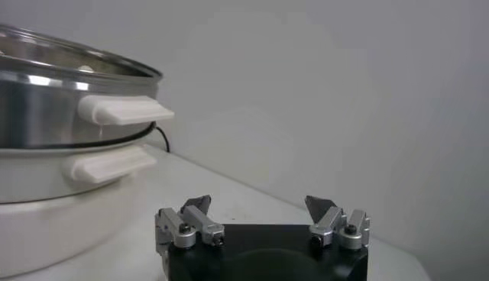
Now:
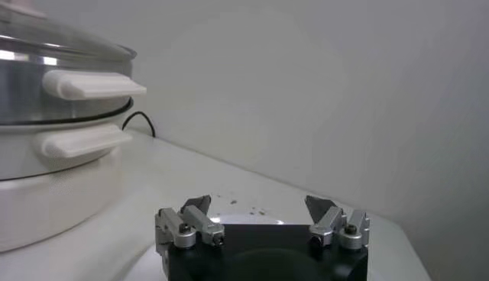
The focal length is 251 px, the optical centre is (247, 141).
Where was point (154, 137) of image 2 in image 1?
[168, 152]
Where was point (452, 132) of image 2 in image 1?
[475, 165]
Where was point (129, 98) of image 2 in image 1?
[152, 118]
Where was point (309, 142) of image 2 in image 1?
[325, 166]
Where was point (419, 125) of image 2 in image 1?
[440, 156]
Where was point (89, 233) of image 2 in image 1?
[105, 255]
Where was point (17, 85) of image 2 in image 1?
[54, 110]
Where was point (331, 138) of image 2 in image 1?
[348, 164]
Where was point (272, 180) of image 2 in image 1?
[285, 203]
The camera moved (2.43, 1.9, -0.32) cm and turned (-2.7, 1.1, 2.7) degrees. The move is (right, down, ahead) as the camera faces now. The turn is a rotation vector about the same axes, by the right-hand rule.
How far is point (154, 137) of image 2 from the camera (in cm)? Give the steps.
Same point in image 1: (168, 152)
Lens distortion: small
Corrected for the turn = (168, 152) rotated by (2.7, -1.1, -2.7) degrees = (163, 144)
Parallax in x = 163 − 154 = 9 px, too small to triangulate
Estimated depth ≈ 66.4 cm
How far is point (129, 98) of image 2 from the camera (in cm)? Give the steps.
Same point in image 1: (152, 118)
Lens distortion: small
Corrected for the turn = (152, 118) rotated by (2.7, -1.1, -2.7) degrees = (145, 110)
Parallax in x = 145 − 129 = 16 px
Pixels from centre = 145 − 247 = -102 px
Depth = (focal length × move right − pixels from centre × move ahead) / parallax = (251 × 2.43 − (-102) × (-0.32)) / 16 = (609.93 − 32.64) / 16 = 577.29 / 16 = 36.1 cm
